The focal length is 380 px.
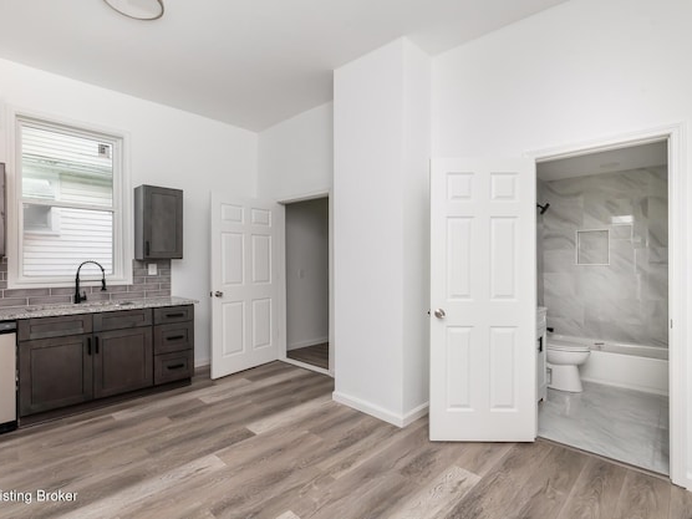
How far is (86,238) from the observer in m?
3.80

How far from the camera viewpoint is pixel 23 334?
9.37 feet

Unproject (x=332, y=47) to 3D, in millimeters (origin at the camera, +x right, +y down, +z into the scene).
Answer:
(-110, -1745, 3111)

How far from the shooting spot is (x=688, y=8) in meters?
2.17

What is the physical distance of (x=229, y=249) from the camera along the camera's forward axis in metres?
4.27

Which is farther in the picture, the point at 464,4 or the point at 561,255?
the point at 561,255

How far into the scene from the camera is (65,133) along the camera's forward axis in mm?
3672

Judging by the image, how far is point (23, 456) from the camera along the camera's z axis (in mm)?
2482

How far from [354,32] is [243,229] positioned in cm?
241

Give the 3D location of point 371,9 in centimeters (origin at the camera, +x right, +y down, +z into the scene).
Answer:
(18, -174, 263)

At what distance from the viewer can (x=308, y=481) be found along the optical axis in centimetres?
222

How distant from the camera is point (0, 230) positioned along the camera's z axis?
9.76 ft

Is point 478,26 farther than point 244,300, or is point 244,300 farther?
point 244,300

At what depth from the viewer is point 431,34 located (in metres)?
2.95

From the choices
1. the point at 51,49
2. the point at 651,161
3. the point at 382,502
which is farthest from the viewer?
the point at 651,161

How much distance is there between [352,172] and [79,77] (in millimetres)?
2806

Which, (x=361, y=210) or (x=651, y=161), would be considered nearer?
(x=361, y=210)

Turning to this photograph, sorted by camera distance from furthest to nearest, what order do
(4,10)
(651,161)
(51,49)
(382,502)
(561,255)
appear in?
(561,255) → (651,161) → (51,49) → (4,10) → (382,502)

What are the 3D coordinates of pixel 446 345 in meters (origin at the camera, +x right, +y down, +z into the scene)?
(0.73, 0.63, 2.77)

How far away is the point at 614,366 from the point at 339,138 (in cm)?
365

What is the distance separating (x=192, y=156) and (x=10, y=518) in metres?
3.66

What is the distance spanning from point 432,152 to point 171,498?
307 cm

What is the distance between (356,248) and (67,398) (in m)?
2.69
